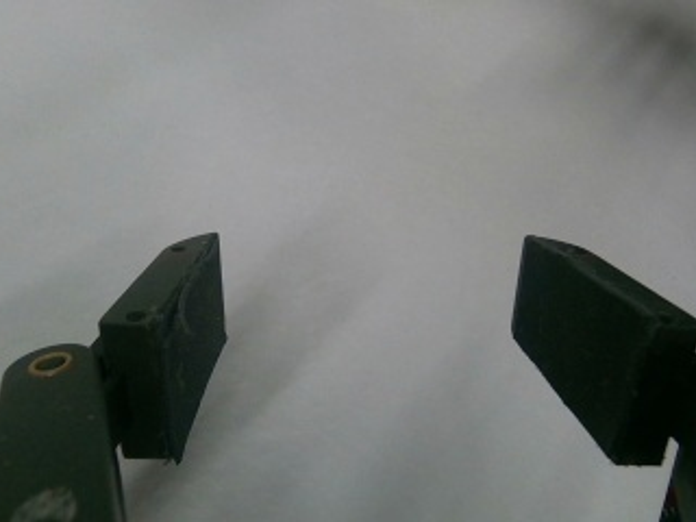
pixel (x=460, y=238) observed depth ... 18 centimeters
distance camera to pixel (x=249, y=457) ... 12 centimeters
pixel (x=653, y=318) depth ... 7 centimeters
pixel (x=190, y=66) depth value ... 16 centimeters
closest to lens, pixel (x=327, y=401) or pixel (x=644, y=429) ... pixel (x=644, y=429)
pixel (x=342, y=355) camera range ... 14 centimeters
Distance (pixel (x=653, y=318), pixel (x=460, y=238)) ... 11 centimeters
